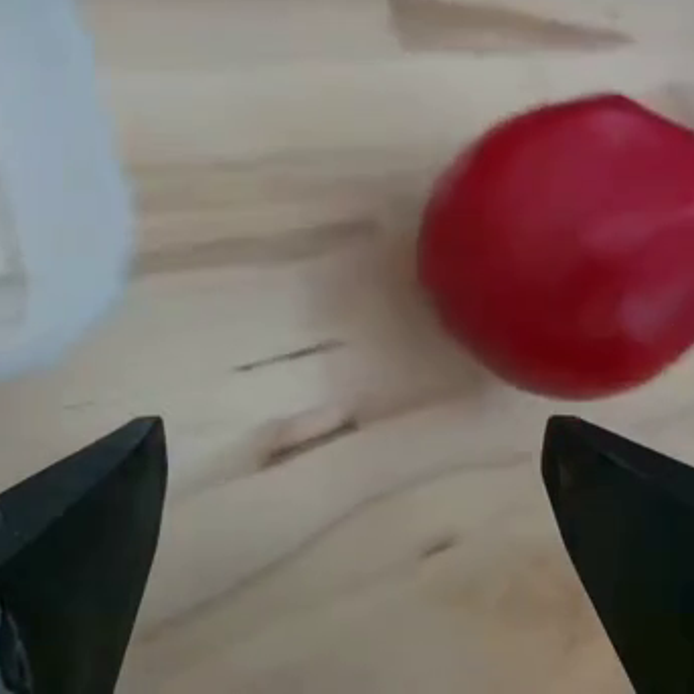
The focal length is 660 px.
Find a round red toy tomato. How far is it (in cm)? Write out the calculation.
Pixel: (583, 229)
Edge pixels: (477, 356), (690, 129)
Size in the image = sqrt((690 - 477)**2 + (356 - 129)**2) = 311 px
True size ~ 6.4 cm
Depth = focal length * true size / size in the image = 660 * 6.4 / 311 = 13.6 cm
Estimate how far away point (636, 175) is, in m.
0.128
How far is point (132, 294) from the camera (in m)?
0.146
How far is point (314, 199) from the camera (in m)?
0.169
